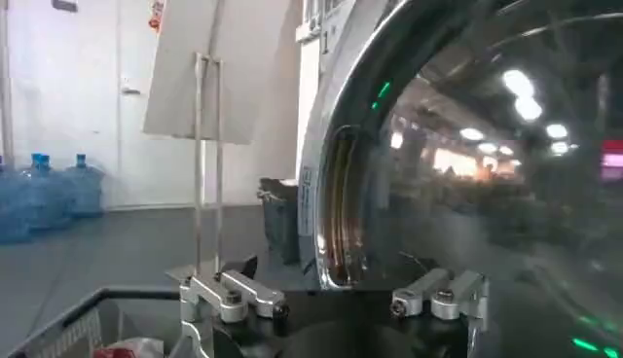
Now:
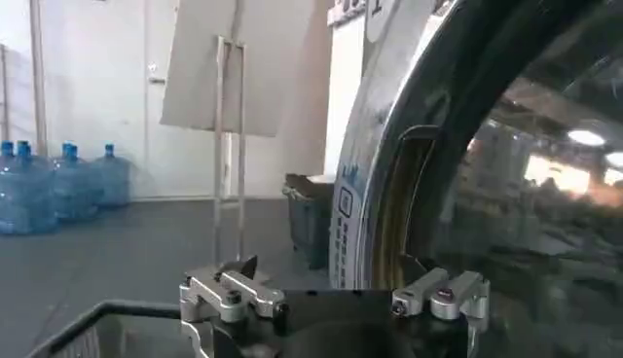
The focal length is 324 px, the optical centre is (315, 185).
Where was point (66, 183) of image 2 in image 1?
[38, 193]
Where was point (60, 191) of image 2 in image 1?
[32, 200]
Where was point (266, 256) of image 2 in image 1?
[243, 256]
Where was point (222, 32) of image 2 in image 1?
[200, 48]
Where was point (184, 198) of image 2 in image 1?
[158, 207]
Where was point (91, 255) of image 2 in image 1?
[70, 260]
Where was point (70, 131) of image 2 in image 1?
[38, 141]
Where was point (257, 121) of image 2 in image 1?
[233, 129]
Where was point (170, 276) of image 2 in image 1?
[152, 276]
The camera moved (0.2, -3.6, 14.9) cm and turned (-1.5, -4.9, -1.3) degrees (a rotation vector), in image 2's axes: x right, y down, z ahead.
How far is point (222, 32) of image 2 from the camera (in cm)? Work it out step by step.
Same point in image 1: (200, 48)
Lens distortion: small
Corrected for the turn = (200, 48) rotated by (1.5, 4.9, 1.3) degrees = (232, 39)
Parallax in x = 232 - 222 = 10 px
Pixels from centre = 232 - 315 = -83 px
Depth = (focal length * move right - pixels from centre * move ahead) / parallax = (324 * 0.2 - (-83) * 14.9) / 10 = (64.8 - (-1236.7)) / 10 = 1301.5 / 10 = 130.2 cm
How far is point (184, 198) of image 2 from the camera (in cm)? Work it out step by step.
Same point in image 1: (158, 207)
Lens distortion: small
Corrected for the turn = (158, 207) rotated by (1.5, 4.9, 1.3) degrees = (191, 195)
Parallax in x = 191 - 184 = 7 px, too small to triangulate
Estimated depth ≈ 314.1 cm
